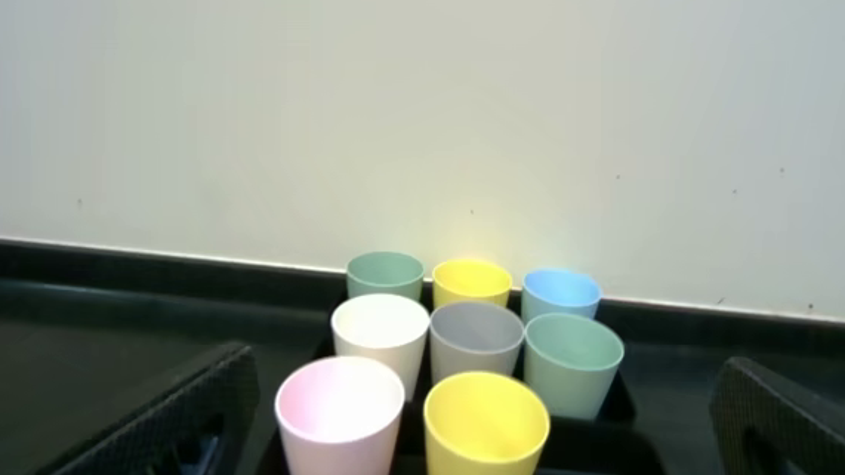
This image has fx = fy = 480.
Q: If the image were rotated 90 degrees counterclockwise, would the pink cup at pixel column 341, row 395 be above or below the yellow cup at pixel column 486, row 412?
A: below
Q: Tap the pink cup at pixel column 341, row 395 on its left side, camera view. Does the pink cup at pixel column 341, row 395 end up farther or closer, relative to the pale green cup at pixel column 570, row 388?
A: closer
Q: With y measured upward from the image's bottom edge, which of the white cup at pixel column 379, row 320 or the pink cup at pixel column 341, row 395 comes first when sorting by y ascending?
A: the pink cup
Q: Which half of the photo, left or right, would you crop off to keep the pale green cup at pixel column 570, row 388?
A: left
